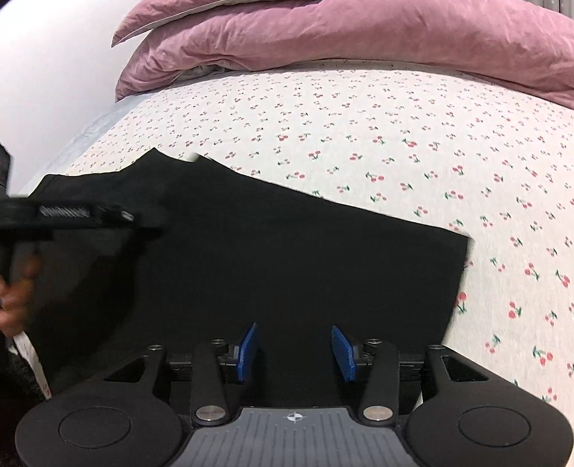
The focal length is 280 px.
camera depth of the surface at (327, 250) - 0.204 metres
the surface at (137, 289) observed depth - 0.210 metres
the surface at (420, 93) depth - 0.385 metres
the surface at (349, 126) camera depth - 0.334 metres
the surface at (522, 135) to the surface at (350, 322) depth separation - 0.121 metres
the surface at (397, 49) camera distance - 0.457 metres
